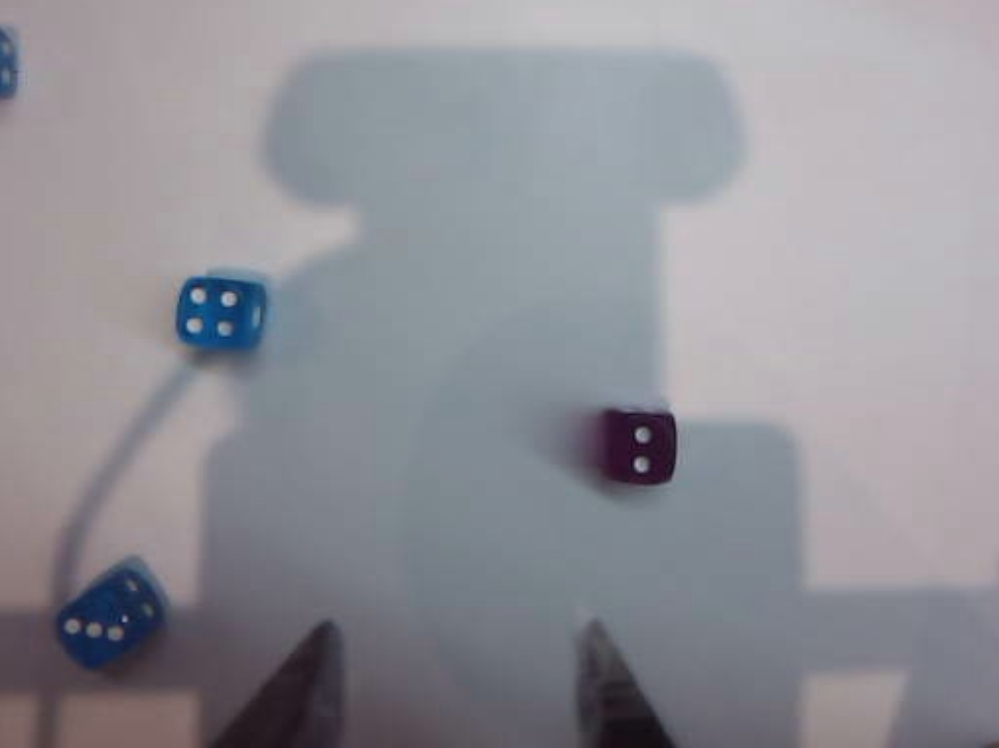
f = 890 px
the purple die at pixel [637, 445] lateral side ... right
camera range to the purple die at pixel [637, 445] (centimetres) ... 14.7
